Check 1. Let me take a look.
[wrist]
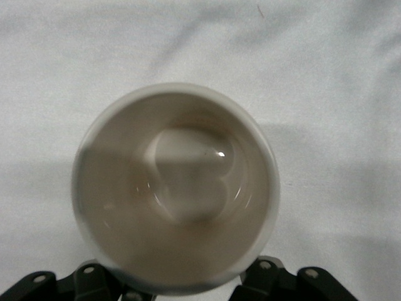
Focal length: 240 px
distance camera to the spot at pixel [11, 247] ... 0.200 m
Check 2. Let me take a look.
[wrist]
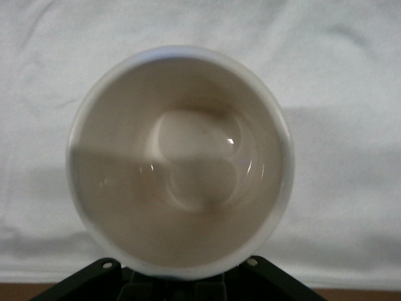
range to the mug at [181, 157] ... 0.184 m
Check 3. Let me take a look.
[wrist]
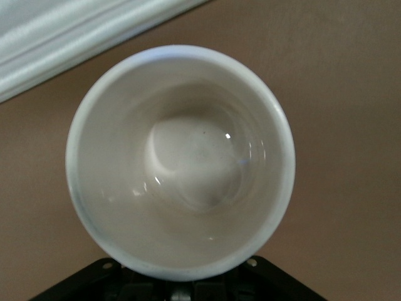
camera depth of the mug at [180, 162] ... 0.189 m
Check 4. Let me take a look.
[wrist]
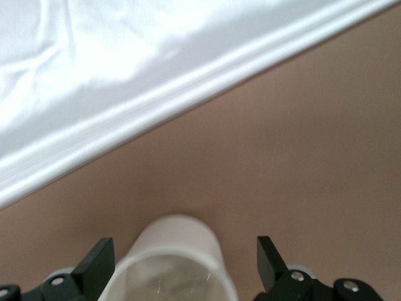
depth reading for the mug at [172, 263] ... 0.236 m
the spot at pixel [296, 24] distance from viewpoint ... 0.230 m
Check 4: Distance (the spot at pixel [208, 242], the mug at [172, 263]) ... 0.043 m
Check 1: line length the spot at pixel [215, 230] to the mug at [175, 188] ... 0.042 m
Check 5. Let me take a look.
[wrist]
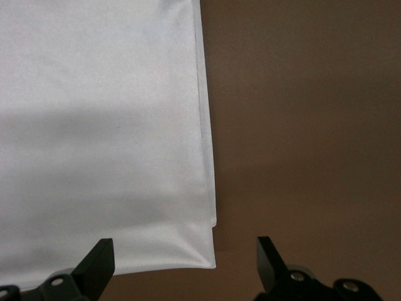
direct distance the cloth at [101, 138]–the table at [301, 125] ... 0.207 m
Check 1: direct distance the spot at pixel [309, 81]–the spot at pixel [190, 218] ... 0.136 m
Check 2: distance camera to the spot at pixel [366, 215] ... 0.200 m
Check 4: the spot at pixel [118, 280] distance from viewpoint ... 0.184 m
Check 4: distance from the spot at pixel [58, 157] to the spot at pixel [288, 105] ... 0.233 m
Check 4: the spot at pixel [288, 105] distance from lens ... 0.249 m
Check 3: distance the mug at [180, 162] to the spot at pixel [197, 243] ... 0.074 m
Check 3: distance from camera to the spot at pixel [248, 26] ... 0.192 m
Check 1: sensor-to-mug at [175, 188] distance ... 0.178 m
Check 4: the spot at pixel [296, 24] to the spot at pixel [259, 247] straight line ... 0.206 m
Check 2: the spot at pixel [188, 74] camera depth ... 0.127 m
